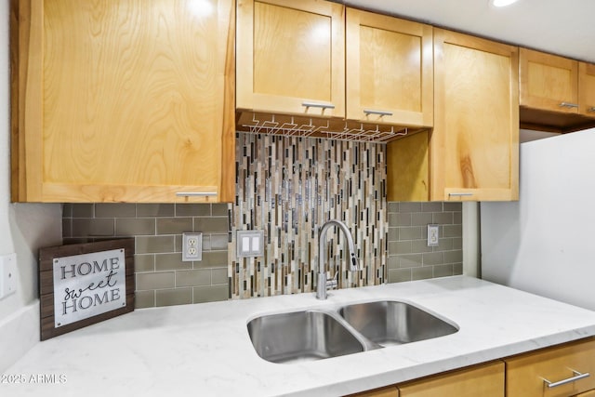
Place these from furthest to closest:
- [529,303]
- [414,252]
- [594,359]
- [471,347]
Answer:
[414,252]
[529,303]
[594,359]
[471,347]

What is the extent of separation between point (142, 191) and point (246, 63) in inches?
21.0

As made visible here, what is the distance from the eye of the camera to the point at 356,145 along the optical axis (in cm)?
155

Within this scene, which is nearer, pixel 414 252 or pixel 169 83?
pixel 169 83

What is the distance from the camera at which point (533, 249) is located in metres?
1.47

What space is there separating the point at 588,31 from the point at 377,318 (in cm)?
158

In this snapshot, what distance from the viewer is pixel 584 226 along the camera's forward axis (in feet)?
4.16

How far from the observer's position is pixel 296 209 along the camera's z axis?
1447 mm

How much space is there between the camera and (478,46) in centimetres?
137

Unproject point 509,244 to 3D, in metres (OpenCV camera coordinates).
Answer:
(1.10, 0.24, 1.59)

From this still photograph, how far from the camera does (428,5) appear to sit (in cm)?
120

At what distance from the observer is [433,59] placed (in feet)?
4.21

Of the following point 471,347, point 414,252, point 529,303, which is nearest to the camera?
point 471,347

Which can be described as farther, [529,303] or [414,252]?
[414,252]

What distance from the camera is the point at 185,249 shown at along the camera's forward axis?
1.29m

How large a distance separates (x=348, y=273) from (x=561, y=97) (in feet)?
4.52

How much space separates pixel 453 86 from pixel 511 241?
0.86 metres

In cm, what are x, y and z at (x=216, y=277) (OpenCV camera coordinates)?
(-35, 34, 134)

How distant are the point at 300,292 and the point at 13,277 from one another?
103 cm

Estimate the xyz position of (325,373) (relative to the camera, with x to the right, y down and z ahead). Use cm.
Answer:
(7, 45, 79)

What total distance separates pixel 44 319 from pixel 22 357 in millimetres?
118

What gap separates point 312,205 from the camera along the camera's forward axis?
1.47m

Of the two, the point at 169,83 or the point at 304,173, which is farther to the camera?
the point at 304,173
